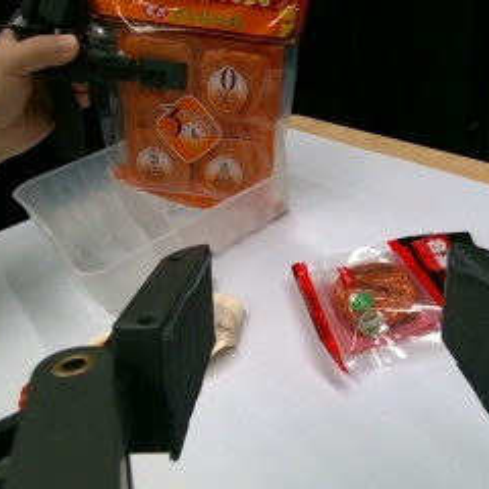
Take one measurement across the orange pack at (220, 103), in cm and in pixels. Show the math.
Actual span ≈ 15.9 cm
Edges: (113, 103), (290, 103)
Span in pixels = 290 - 113 = 177 px
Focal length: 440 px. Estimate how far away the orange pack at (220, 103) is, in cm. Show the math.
Depth = focal length × actual span / span in pixels = 440 × 15.9 / 177 = 39.5 cm
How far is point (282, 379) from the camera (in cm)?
29.5
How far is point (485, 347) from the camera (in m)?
0.085
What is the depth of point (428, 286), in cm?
32.0
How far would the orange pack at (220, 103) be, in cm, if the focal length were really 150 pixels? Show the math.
Depth = focal length × actual span / span in pixels = 150 × 15.9 / 177 = 13.5 cm
